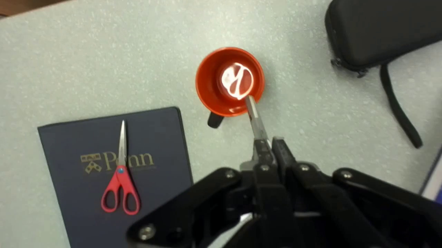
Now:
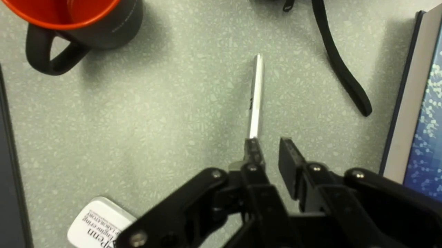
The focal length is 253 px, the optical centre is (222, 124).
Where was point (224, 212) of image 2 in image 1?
on the gripper
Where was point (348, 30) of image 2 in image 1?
[411, 85]
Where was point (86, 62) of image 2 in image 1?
hidden
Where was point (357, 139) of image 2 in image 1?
[408, 163]
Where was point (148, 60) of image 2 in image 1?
[261, 108]
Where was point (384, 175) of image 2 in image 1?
[426, 190]
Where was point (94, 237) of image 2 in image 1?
hidden
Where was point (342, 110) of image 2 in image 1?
[397, 143]
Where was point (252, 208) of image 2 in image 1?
on the gripper
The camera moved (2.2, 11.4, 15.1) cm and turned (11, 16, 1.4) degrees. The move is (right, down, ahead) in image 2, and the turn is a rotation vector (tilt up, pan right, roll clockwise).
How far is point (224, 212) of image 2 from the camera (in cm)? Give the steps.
Same point in image 1: it moves with the camera, so can't triangulate
Depth by eye ≈ 12.1 cm
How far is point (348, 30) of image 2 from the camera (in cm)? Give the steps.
Same point in image 1: (411, 85)
Lens distortion: small
Without the rotation = (411, 85) rotated by (-11, -16, -1.4) degrees = (316, 133)
Parallax in y = 133 − 30 = 103 px
Pixels from centre = 133 − 124 = 9 px
Depth = (focal length × move down − pixels from centre × move ahead) / parallax = (253 × 11.4 − 9 × 15.1) / 103 = (2884.2 − 135.9) / 103 = 2748.3 / 103 = 26.7 cm
